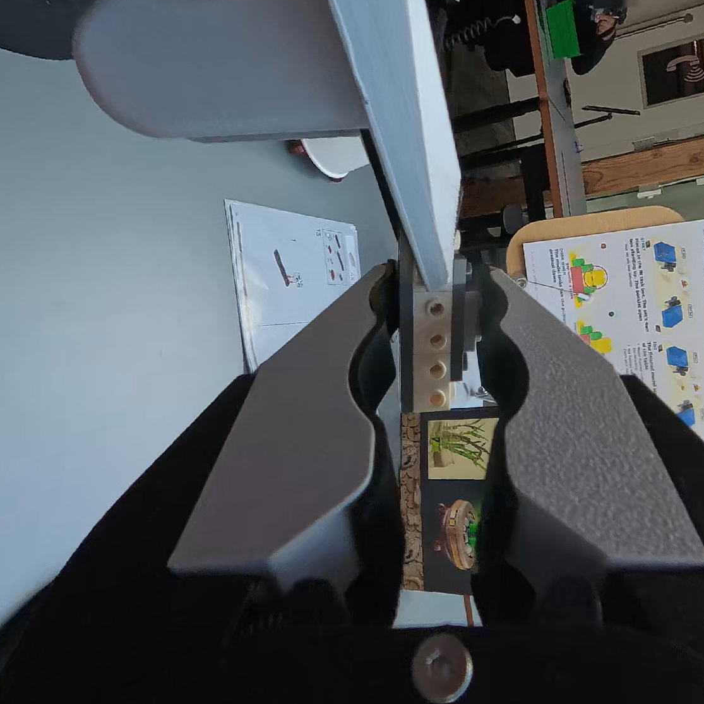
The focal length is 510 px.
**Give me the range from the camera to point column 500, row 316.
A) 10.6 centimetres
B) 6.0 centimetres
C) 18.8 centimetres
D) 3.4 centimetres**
A) 10.6 centimetres

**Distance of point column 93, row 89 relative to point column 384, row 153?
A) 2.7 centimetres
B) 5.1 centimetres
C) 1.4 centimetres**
B) 5.1 centimetres

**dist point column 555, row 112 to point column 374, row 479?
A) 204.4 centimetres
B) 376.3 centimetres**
A) 204.4 centimetres

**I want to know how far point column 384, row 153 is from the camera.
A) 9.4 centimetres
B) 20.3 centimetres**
A) 9.4 centimetres

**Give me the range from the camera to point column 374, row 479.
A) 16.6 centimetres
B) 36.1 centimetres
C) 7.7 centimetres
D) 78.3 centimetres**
C) 7.7 centimetres

